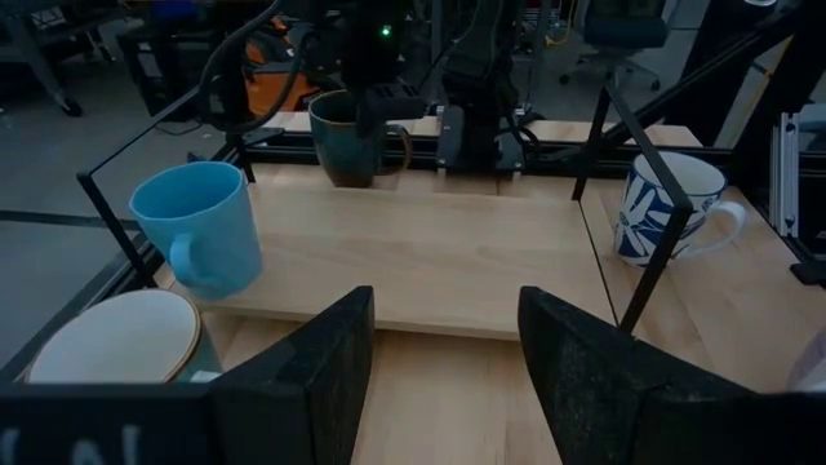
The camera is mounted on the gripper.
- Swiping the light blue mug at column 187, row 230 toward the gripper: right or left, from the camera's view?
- Right
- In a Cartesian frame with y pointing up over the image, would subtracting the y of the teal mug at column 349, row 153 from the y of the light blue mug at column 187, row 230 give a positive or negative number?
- Negative
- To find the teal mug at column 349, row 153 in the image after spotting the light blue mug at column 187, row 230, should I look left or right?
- Right
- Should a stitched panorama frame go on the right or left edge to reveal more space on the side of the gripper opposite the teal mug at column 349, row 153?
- Right
